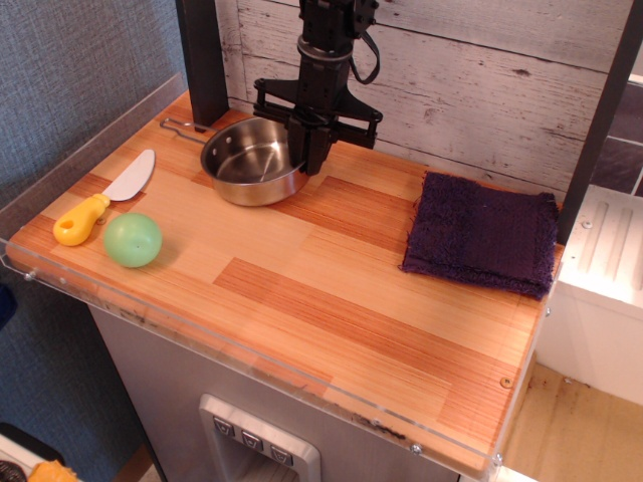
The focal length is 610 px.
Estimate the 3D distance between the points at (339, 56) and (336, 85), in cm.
2.5
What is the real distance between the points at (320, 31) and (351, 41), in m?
0.029
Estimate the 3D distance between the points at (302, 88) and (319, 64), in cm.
2.6
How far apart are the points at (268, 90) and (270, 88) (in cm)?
0.3
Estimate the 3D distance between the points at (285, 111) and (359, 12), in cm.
10.6
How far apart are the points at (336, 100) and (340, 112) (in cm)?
0.9
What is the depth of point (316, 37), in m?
0.427
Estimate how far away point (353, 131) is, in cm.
47.8
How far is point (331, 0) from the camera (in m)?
0.415
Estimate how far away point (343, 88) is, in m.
0.475
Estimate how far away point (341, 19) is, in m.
0.411
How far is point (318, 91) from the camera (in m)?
0.456
